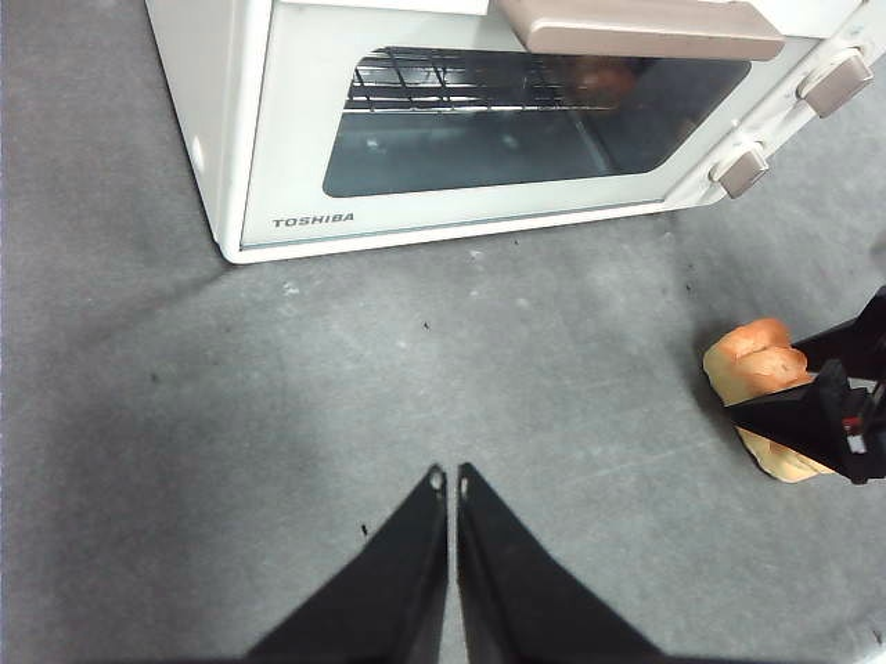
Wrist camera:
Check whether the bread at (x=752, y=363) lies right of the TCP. yes
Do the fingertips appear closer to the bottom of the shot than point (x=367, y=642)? No.
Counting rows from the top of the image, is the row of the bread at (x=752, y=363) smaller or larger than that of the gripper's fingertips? The row number is smaller for the bread at (x=752, y=363).
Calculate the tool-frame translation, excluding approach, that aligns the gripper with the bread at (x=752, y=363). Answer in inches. It's 7.5 inches right and 3.5 inches down in the gripper's frame.
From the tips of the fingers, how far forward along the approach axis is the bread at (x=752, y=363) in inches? Close to 10.1 inches.
